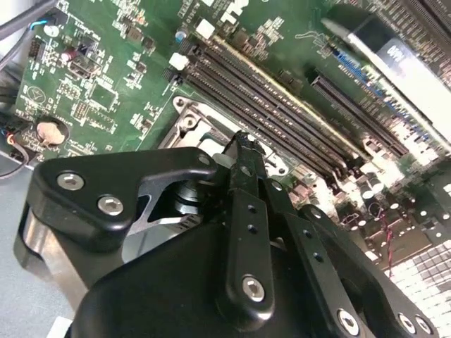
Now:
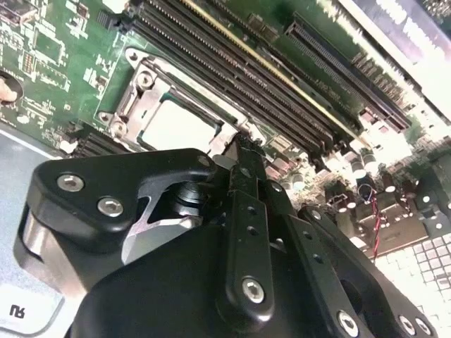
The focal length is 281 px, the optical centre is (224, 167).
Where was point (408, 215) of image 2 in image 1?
[410, 228]
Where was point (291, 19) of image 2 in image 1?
[315, 73]
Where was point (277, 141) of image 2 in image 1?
[298, 170]
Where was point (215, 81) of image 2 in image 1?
[249, 121]
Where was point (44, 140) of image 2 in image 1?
hidden
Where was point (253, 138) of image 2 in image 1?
[277, 168]
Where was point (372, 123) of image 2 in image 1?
[376, 152]
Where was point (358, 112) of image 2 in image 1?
[364, 143]
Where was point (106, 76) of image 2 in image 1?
[152, 119]
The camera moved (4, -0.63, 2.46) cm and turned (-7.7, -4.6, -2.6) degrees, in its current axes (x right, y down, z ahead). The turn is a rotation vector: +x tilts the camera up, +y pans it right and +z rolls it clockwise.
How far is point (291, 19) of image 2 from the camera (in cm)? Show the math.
Same point in image 1: (315, 73)
Lens distortion: small
Without the rotation = (315, 73) rotated by (7.7, 4.6, 2.6) degrees = (352, 30)
Shift in x = 352 - 291 = 61 px
Pixels from centre = 352 - 224 = 128 px
Depth = (focal length * move right - pixels from centre * move ahead) / shift = (281 * 4 - 128 * 2.46) / 61 = (1124 - 314.88) / 61 = 809.12 / 61 = 13.3 cm
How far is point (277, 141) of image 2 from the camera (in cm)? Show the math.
Same point in image 1: (298, 170)
Lens distortion: small
Without the rotation = (298, 170) rotated by (7.7, 4.6, 2.6) degrees = (324, 136)
Shift in x = 324 - 277 = 47 px
Pixels from centre = 324 - 224 = 100 px
Depth = (focal length * move right - pixels from centre * move ahead) / shift = (281 * 4 - 100 * 2.46) / 47 = (1124 - 246) / 47 = 878 / 47 = 18.7 cm
